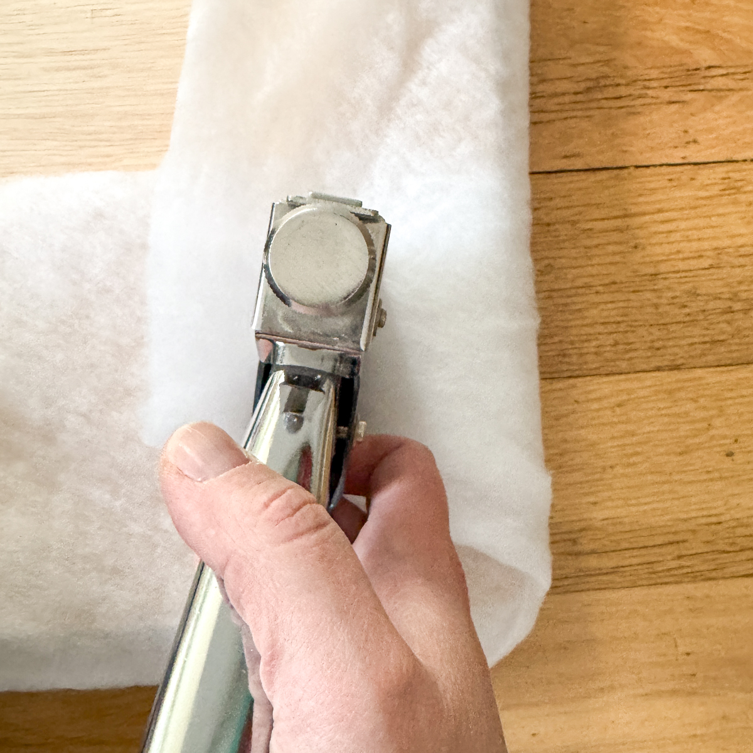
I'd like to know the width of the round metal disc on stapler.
Approx. 19 millimetres

